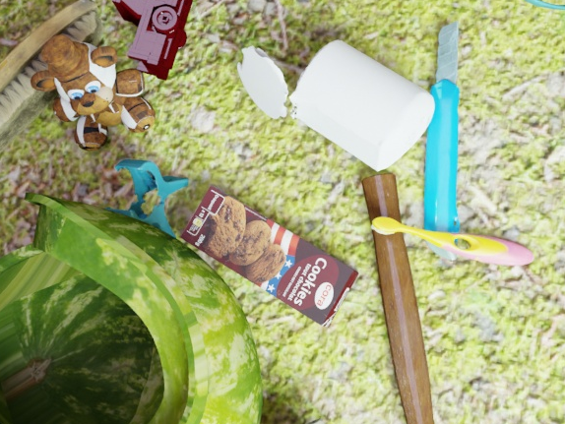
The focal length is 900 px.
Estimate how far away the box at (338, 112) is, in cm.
75.5
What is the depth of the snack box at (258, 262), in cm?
75.0
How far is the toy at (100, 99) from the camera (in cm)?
78.2
